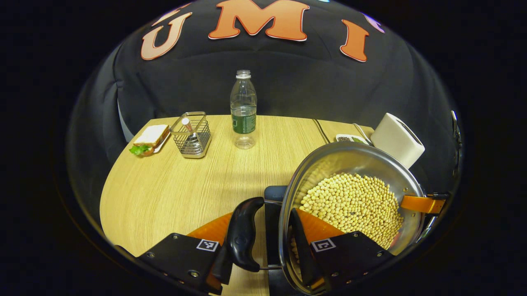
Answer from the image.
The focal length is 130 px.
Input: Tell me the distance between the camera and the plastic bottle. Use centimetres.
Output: Roughly 22.8 cm from the viewpoint.
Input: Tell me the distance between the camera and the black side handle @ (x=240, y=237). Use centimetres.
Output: Roughly 7.7 cm from the viewpoint.
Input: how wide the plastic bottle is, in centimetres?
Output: I'd say 5.4 cm.
